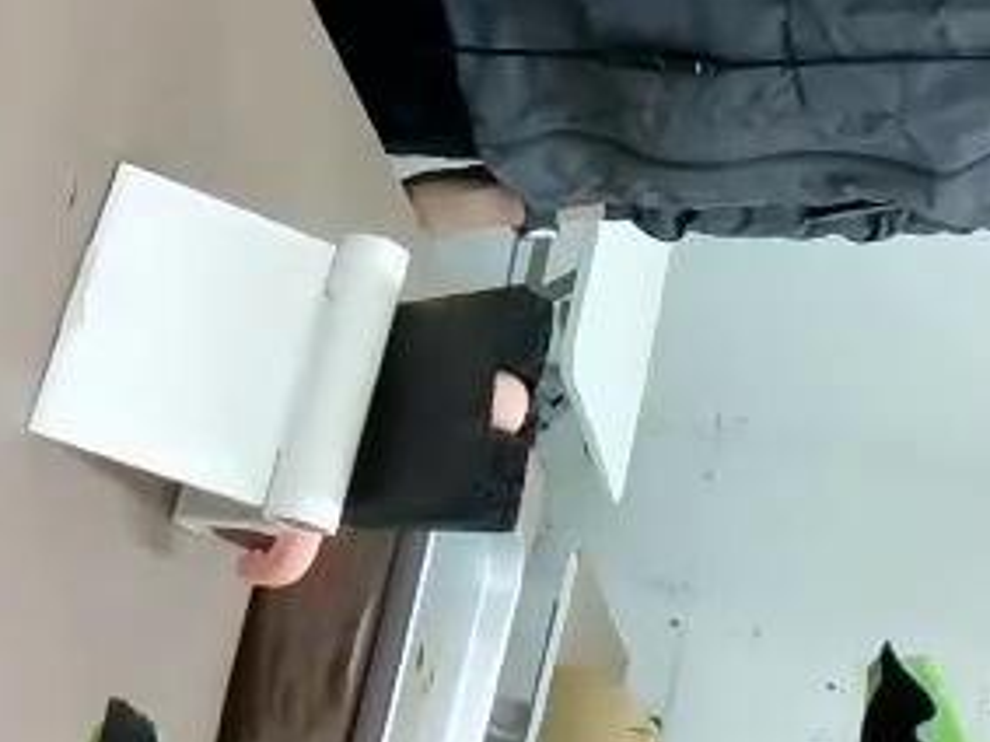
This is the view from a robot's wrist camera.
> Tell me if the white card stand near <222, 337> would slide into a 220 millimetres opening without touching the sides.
Yes.
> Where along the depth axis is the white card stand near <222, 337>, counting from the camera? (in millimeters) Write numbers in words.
Four hundred forty-six millimetres.
